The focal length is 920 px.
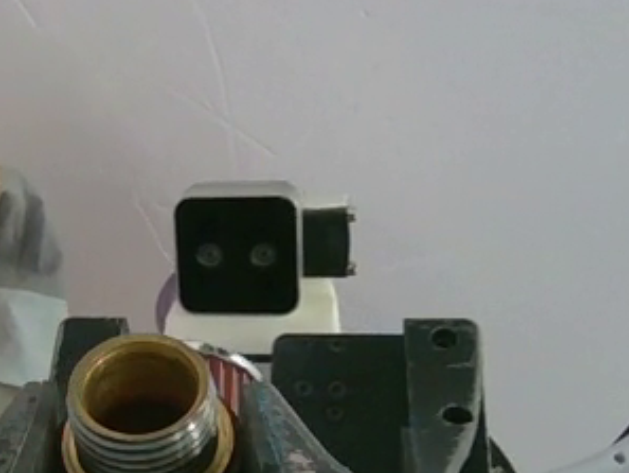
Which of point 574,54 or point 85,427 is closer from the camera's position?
point 85,427

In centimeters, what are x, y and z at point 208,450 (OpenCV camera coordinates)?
(-1.4, 2.8, 11.7)

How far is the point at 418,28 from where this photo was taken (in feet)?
2.298

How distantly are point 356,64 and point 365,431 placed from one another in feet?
1.567

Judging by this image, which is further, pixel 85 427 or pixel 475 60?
pixel 475 60

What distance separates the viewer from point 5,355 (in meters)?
0.516

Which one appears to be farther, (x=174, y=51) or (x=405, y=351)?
(x=174, y=51)

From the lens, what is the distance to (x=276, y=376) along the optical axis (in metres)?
0.275

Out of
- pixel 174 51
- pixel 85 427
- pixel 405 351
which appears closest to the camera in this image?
pixel 85 427

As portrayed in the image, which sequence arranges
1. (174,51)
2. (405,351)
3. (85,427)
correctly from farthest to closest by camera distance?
(174,51), (405,351), (85,427)

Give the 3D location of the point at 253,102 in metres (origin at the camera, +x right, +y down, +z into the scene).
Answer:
(-0.050, -0.102, 0.713)

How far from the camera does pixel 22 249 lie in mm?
539

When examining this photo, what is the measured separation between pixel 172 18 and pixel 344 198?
7.57 inches

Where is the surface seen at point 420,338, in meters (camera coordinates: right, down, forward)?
(0.029, 0.030, 0.271)

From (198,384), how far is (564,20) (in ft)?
2.084

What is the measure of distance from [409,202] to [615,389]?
0.765 ft

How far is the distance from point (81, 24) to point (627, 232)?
0.449 meters

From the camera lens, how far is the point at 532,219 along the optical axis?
744 mm

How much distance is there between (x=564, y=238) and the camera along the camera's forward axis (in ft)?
2.460

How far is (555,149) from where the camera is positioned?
2.393 ft

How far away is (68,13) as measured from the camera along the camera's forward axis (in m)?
0.691

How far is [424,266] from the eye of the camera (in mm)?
753
